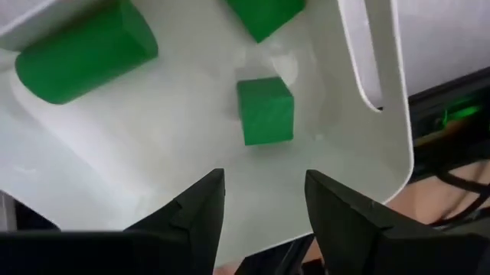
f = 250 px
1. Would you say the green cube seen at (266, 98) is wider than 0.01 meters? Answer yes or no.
yes
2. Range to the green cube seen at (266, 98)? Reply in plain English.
The green cube seen at (266, 98) sits 0.143 meters from the camera.
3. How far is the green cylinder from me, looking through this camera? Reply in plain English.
The green cylinder has a depth from the camera of 0.116 meters.
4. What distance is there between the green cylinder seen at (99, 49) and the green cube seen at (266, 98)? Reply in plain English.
The green cylinder seen at (99, 49) and the green cube seen at (266, 98) sit about 0.087 meters from each other.
